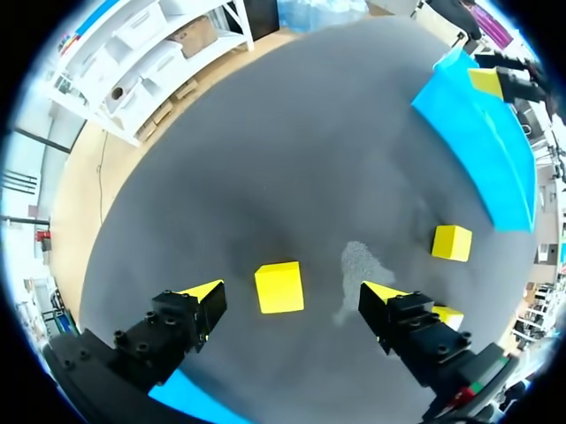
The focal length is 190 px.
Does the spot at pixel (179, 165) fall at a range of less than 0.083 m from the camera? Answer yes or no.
no
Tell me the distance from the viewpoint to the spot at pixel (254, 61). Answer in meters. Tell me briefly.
0.168 m or so.
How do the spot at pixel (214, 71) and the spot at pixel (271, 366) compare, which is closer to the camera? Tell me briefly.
the spot at pixel (271, 366)
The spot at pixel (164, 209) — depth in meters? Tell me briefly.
It's about 0.156 m away.
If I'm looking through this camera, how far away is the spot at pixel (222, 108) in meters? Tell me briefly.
Looks like 0.163 m.
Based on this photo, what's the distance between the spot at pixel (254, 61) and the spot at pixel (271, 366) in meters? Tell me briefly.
That's roughly 0.345 m.
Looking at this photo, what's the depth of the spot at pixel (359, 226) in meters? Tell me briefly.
It's 0.151 m away.
